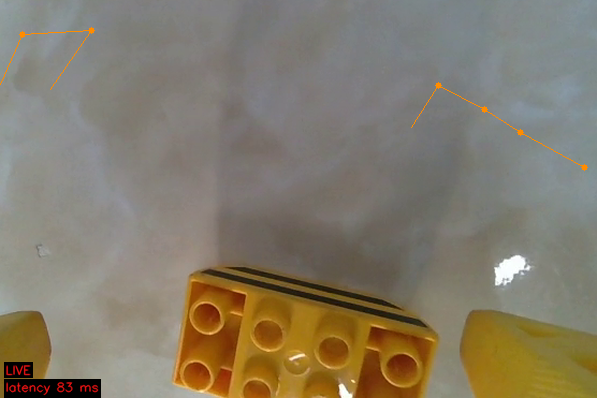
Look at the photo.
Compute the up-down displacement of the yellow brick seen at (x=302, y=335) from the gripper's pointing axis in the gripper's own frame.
down 1.0 centimetres
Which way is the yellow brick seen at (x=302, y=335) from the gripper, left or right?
right
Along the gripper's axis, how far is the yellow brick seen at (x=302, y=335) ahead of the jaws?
about 0.8 centimetres
